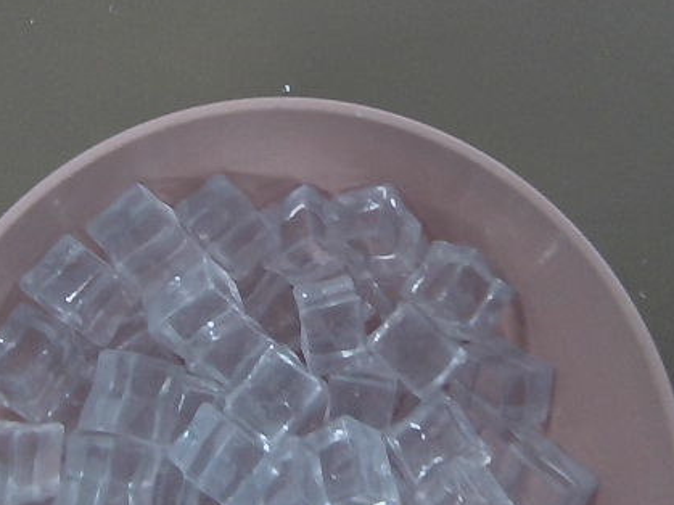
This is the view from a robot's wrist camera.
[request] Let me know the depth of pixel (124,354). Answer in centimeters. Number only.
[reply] 22.1
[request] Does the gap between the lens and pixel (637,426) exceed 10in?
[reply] Nope.
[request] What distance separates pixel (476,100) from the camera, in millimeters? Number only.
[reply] 300
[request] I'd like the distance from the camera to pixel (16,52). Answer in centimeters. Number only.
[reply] 29.3
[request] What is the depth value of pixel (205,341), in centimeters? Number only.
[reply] 22.3
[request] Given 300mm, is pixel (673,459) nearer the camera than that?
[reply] Yep.
